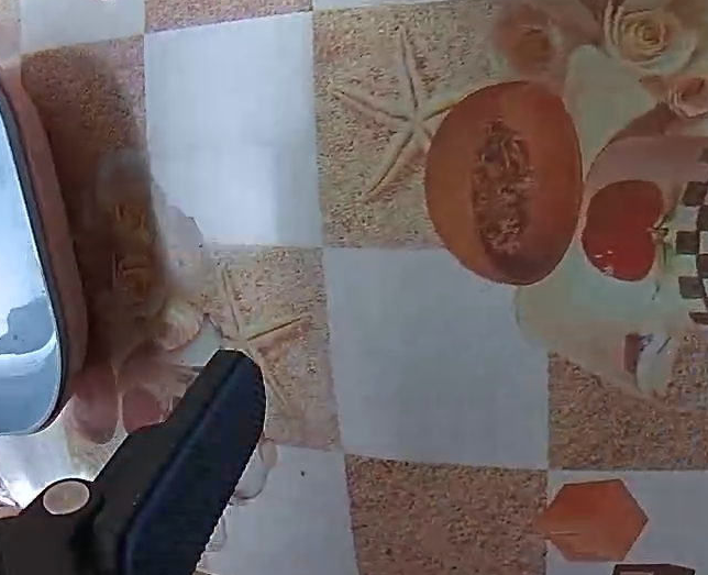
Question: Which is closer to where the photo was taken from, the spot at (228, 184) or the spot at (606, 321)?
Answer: The spot at (606, 321)

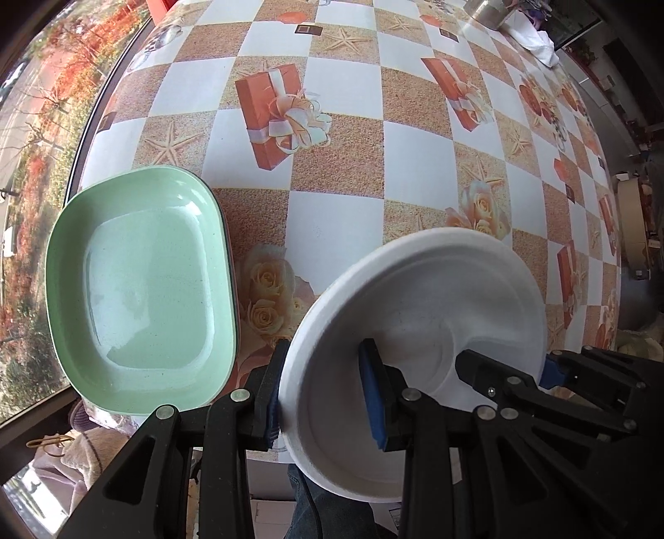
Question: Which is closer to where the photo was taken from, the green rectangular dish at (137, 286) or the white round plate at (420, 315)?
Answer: The white round plate

